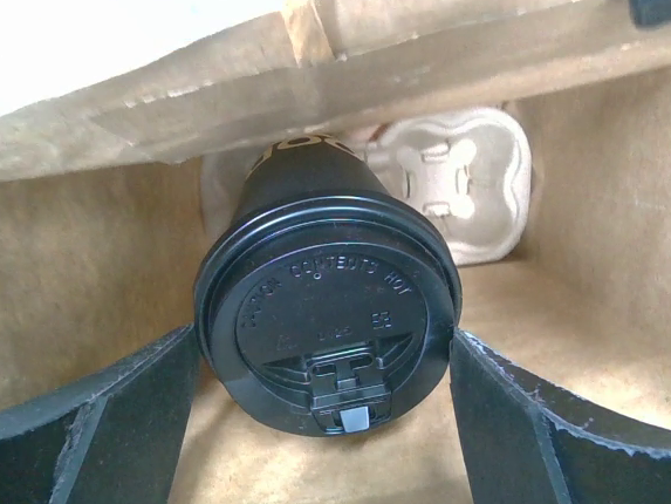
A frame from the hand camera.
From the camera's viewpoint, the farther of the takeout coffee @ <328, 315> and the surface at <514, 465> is the takeout coffee @ <328, 315>.
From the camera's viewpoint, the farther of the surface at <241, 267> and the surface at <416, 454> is the surface at <416, 454>.
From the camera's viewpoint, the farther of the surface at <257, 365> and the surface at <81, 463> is the surface at <257, 365>.
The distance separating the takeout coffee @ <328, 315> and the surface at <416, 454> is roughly 59 mm.
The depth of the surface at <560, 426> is 75 mm.
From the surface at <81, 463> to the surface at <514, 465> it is 83 mm.
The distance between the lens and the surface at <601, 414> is 81 mm.
